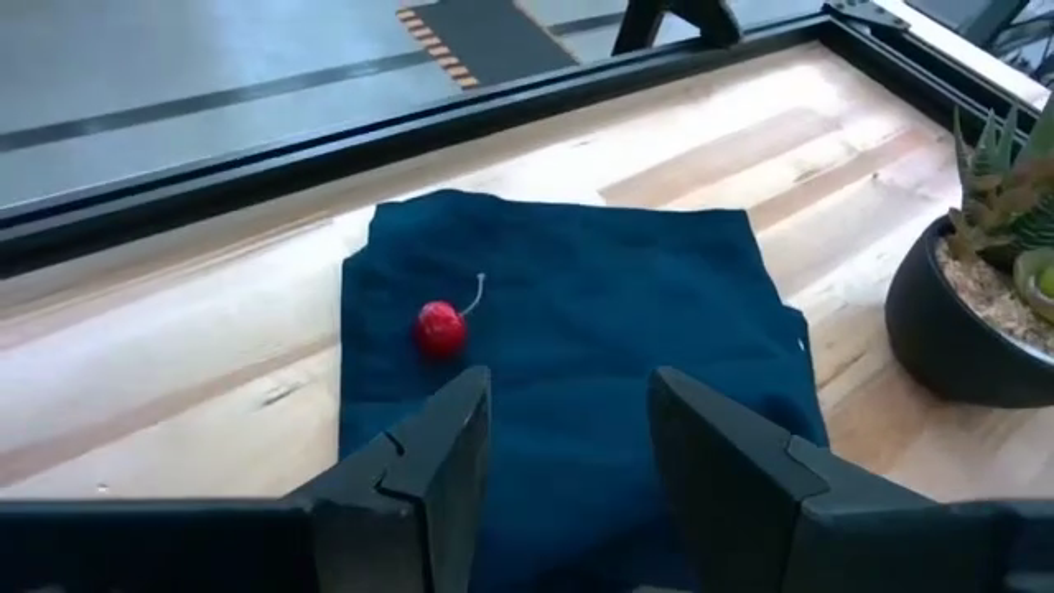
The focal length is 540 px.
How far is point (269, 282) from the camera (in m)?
0.247
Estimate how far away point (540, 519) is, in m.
0.171
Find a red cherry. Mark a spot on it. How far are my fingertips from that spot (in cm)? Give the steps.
Where the fingertips would meet: at (579, 394), depth ≈ 11.0 cm
Red cherry: at (438, 330), depth ≈ 22.8 cm
Ahead = object depth − fingertip depth = 22.8 − 11.0 = 11.8 cm
Right of the fingertips ≈ -4.9 cm
Down from the fingertips ≈ -0.7 cm
Total distance = √(ahead² + right² + down²) = √(11.8² + (-4.9)² + (-0.7)²) = 12.8 cm
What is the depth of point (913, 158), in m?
0.403
